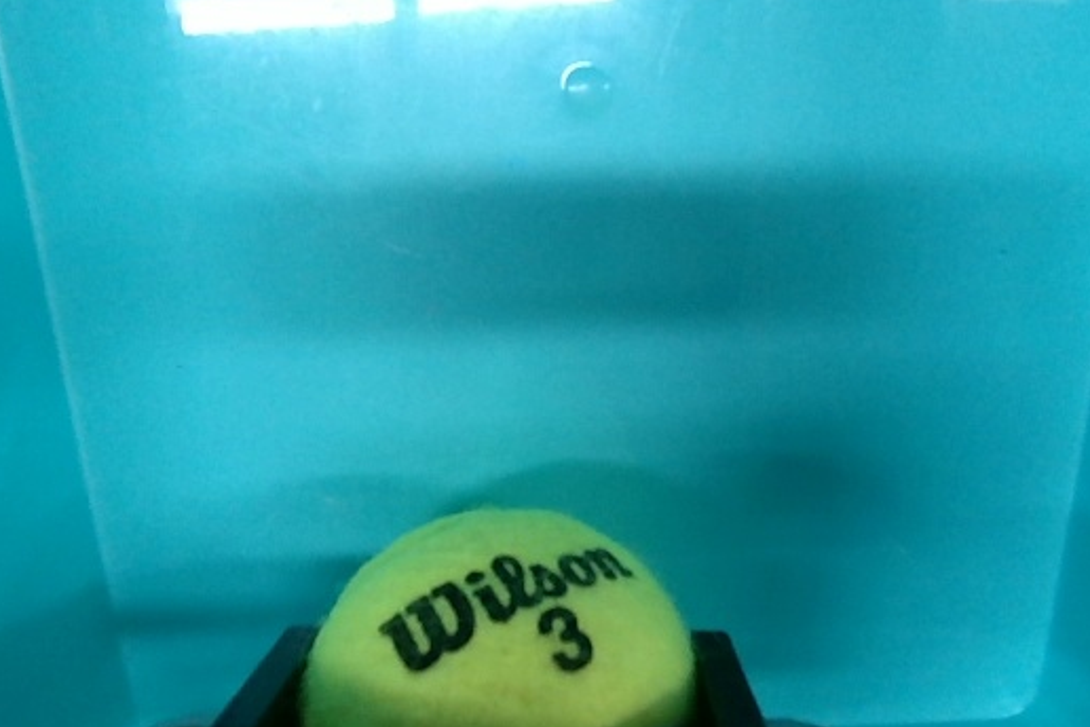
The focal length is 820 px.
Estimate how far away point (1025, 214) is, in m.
0.165
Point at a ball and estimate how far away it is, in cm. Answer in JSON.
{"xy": [499, 694], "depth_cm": 11.5}
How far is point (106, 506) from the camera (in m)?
0.176
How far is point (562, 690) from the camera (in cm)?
11.7
